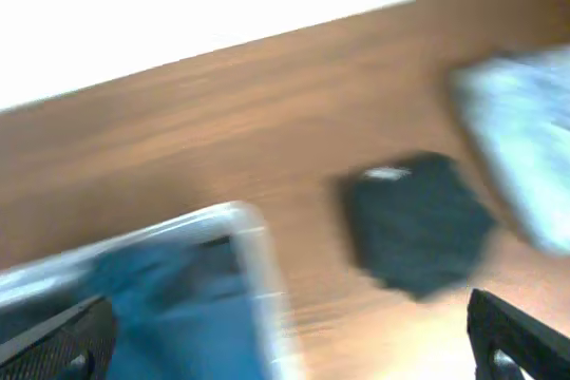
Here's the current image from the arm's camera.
The width across the black cloth located at column 420, row 222 works out to 15.8 centimeters.
The black cloth located at column 420, row 222 has a depth from the camera of 39.0 centimeters.
